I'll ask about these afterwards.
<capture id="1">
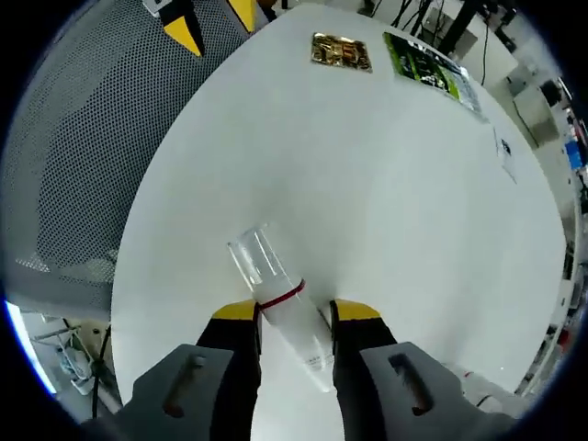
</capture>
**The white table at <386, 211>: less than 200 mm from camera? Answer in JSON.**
{"estimate": true}

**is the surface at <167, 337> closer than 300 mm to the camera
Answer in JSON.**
{"estimate": true}

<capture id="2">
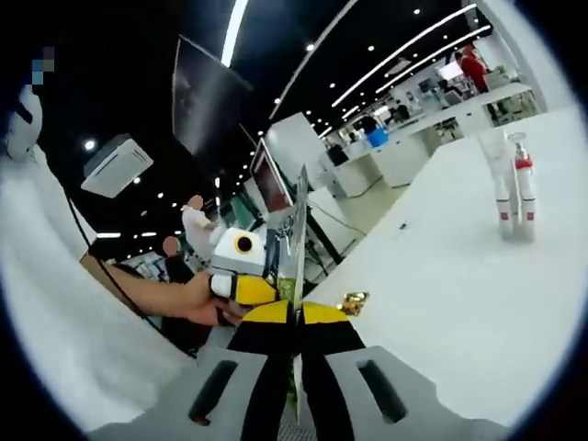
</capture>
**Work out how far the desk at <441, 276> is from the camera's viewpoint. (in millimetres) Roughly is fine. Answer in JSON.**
{"estimate_mm": 259}

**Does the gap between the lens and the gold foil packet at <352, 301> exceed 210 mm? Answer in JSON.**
{"estimate": true}

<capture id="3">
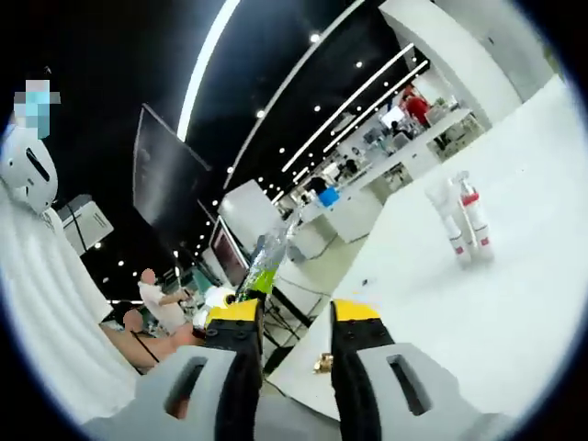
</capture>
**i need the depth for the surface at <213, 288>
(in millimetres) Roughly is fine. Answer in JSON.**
{"estimate_mm": 294}

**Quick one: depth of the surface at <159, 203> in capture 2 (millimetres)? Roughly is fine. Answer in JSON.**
{"estimate_mm": 4009}

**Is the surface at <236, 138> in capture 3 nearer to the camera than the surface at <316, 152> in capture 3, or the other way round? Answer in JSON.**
{"estimate": "surface at <236, 138> in capture 3"}

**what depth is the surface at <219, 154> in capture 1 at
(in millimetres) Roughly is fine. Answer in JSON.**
{"estimate_mm": 132}

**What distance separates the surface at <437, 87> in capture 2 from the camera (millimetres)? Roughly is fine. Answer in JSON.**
{"estimate_mm": 3148}

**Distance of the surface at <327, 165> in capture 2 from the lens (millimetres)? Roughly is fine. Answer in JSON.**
{"estimate_mm": 4136}

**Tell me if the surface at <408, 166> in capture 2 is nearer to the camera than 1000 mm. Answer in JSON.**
{"estimate": false}

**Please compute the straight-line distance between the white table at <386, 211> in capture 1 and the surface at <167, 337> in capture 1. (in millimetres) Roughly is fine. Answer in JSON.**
{"estimate_mm": 204}

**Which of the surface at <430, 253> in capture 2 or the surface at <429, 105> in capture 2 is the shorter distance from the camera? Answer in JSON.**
{"estimate": "surface at <430, 253> in capture 2"}

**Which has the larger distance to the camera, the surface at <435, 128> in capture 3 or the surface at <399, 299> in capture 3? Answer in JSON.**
{"estimate": "surface at <435, 128> in capture 3"}

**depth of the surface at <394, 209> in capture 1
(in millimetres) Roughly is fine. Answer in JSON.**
{"estimate_mm": 127}

